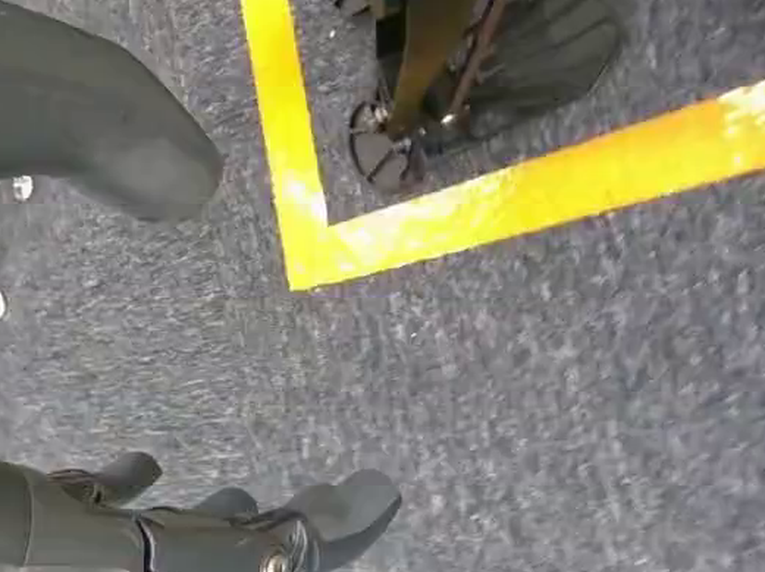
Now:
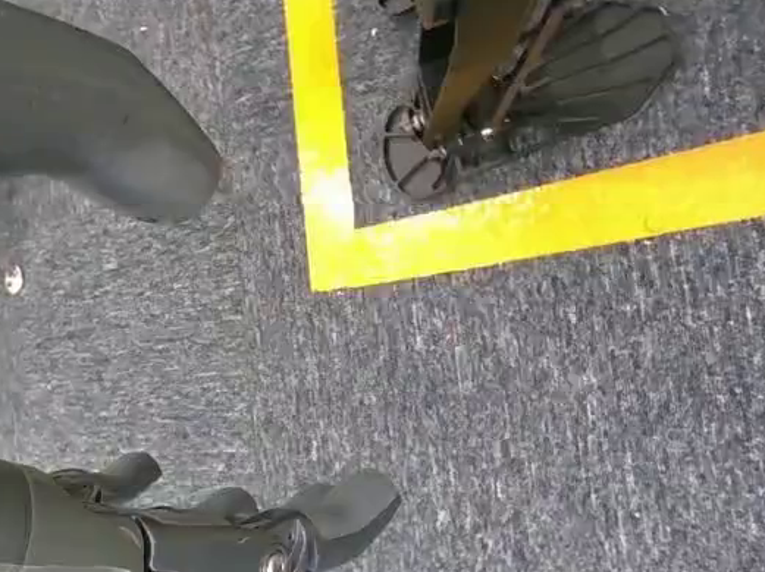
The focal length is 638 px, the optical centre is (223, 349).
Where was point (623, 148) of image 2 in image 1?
[580, 127]
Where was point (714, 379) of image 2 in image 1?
[687, 341]
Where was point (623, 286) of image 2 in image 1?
[592, 259]
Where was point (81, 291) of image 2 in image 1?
[63, 310]
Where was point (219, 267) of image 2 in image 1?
[198, 275]
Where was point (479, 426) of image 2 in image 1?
[465, 408]
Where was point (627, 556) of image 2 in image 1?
[620, 523]
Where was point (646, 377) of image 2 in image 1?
[622, 345]
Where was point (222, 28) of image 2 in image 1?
[184, 42]
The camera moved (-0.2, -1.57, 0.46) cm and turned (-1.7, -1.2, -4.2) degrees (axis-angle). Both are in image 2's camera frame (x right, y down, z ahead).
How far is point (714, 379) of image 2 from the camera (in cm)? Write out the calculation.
In image 1: (687, 341)
Lens distortion: small
Corrected for the turn = (687, 341) rotated by (1.7, 1.2, 4.2) degrees = (708, 357)
Disparity in y = 357 - 379 = -22 px
Pixels from centre = 357 - 349 = 8 px
Depth = (focal length * move down - pixels from centre * move ahead) / disparity = (638 * (-1.57) - 8 * 0.46) / (-22) = (-1001.66 - 3.68) / (-22) = -1005.34 / (-22) = 45.7 cm
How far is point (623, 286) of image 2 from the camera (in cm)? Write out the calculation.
In image 1: (592, 259)
Lens distortion: small
Corrected for the turn = (592, 259) rotated by (1.7, 1.2, 4.2) degrees = (618, 267)
Disparity in y = 267 - 286 = -19 px
Pixels from centre = 267 - 349 = -82 px
Depth = (focal length * move down - pixels from centre * move ahead) / disparity = (638 * (-1.57) - (-82) * 0.46) / (-19) = (-1001.66 - (-37.72)) / (-19) = -963.94 / (-19) = 50.7 cm
